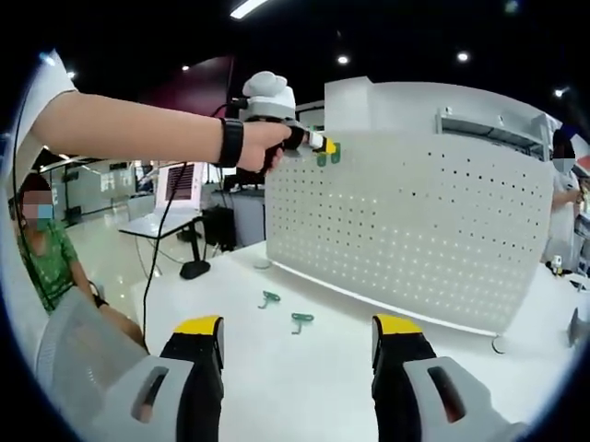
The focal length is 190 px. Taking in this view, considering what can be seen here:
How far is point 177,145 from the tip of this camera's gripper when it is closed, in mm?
195

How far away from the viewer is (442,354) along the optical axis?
0.22m

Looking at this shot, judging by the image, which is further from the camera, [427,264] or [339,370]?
[427,264]

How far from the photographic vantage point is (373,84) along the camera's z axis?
2.21 m

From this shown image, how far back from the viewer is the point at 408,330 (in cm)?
8.0

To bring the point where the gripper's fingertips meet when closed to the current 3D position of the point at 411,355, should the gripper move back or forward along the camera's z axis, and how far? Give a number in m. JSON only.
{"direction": "back", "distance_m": 0.068}

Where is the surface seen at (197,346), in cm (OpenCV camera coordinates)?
(-4.6, 5.5, 6.9)

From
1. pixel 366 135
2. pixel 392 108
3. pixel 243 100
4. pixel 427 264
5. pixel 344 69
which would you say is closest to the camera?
pixel 243 100

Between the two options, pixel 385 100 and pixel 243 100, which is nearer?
pixel 243 100

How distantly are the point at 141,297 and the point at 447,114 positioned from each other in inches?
100.58

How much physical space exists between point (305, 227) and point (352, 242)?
12.9 cm

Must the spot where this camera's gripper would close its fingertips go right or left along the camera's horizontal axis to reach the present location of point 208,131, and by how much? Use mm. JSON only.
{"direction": "left", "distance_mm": 105}

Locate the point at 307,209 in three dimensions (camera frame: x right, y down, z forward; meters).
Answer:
(0.023, -0.045, 0.472)

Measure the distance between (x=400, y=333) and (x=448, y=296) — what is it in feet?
1.10

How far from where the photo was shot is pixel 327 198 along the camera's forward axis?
0.43 metres

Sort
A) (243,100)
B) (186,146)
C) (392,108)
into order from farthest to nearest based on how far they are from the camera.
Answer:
(392,108)
(243,100)
(186,146)

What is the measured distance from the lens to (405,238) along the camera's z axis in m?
0.34

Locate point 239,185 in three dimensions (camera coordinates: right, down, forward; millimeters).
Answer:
(-902, -651, 2853)

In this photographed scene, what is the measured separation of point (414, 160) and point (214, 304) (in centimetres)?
50.4

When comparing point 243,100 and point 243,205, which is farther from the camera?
point 243,205

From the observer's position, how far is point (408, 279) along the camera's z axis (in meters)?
0.34

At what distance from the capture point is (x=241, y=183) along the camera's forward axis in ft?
9.40

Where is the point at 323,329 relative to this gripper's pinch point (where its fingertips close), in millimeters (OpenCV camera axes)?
(37, 138, 207)

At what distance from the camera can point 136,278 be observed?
5.346ft

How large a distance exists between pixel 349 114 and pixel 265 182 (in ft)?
8.11

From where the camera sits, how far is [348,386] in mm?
206

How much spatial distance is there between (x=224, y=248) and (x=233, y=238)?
0.19 meters
